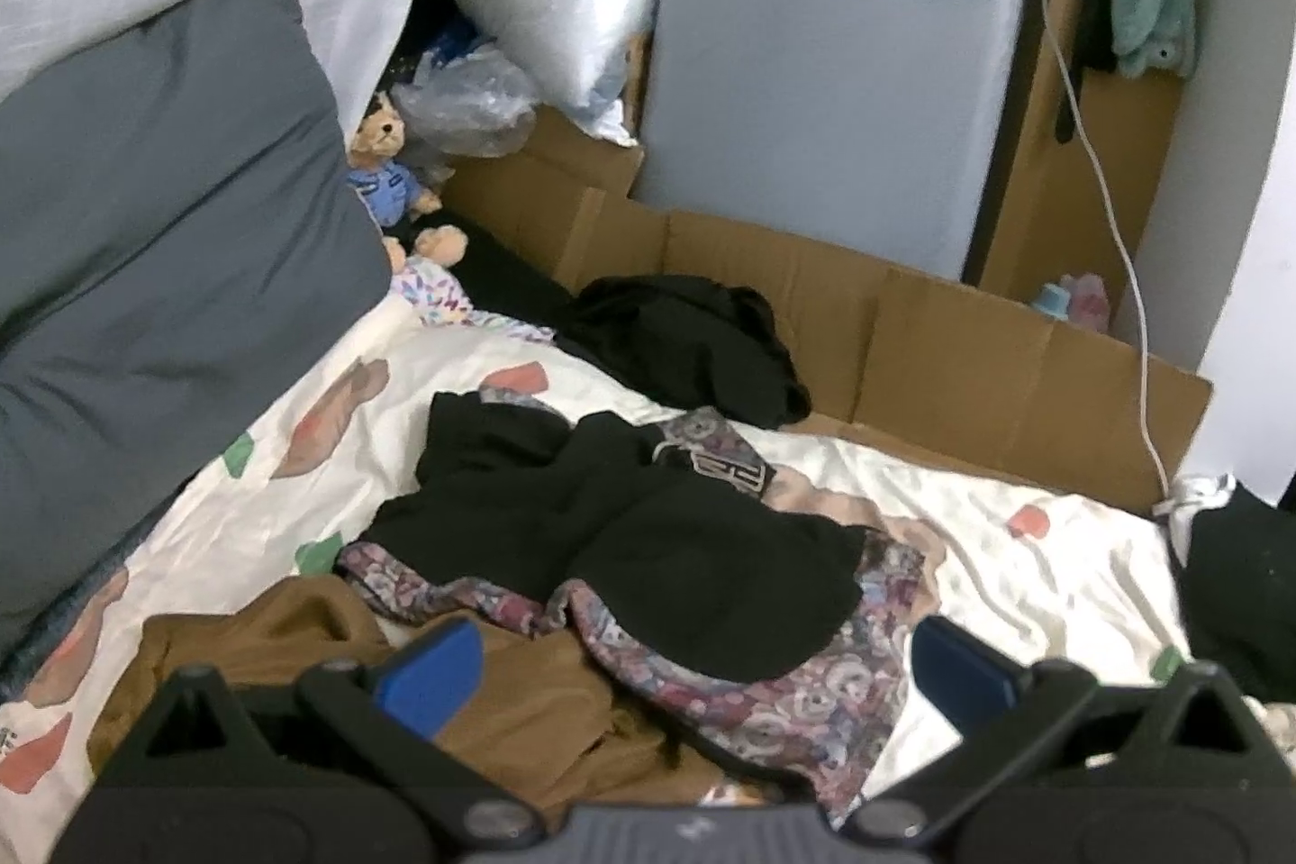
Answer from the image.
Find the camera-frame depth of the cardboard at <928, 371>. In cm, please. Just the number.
80.7
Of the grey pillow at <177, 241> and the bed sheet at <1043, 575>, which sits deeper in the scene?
bed sheet
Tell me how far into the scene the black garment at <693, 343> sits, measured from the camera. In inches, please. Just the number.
30.4
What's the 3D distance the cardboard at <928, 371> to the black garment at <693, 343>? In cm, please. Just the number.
29.4
